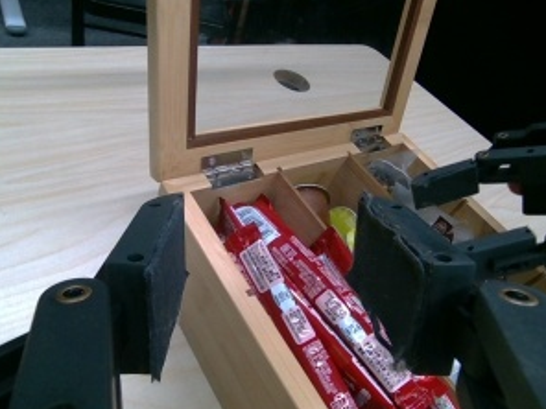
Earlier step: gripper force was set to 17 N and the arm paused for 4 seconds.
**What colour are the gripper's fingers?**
Black

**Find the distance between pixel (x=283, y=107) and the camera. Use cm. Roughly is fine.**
27 centimeters

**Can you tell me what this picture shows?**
A robot gripper is reaching over an open wooden box with compartments holding shiny wrapped packets and other small items, on a light wood-grain table.

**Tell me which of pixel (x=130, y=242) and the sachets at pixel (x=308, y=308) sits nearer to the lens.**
pixel (x=130, y=242)

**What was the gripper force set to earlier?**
The gripper force was set to 17 N.

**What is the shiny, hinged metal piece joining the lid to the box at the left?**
A metal hinge

